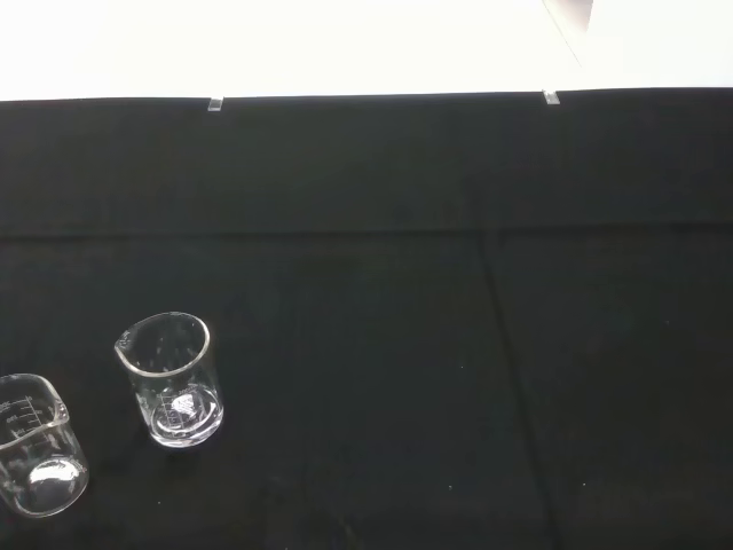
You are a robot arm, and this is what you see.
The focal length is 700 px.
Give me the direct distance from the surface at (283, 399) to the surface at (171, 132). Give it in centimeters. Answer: Somewhere around 51.8 centimeters.
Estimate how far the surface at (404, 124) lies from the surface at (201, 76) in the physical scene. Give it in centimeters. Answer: The distance is about 42.0 centimeters.
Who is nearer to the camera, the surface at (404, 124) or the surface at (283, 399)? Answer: Going with the surface at (283, 399).
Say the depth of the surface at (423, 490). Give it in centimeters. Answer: 56.4 centimeters.
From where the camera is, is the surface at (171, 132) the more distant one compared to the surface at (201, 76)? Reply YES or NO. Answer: NO
